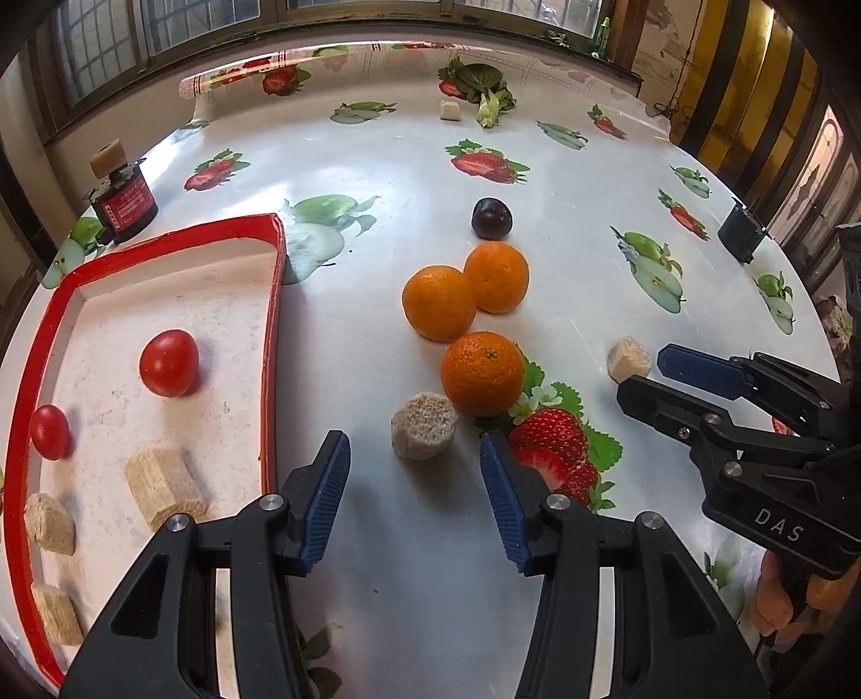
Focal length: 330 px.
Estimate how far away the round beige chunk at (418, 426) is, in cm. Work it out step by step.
True span ≈ 2.4 cm
Endpoints: (390, 426), (456, 426)
Apparent span = 456 − 390 = 66 px
Distance from the camera = focal length × true span / apparent span = 330 × 2.4 / 66 = 12.0 cm
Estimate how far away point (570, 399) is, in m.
0.151
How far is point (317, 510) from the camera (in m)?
0.077
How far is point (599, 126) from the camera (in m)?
0.395
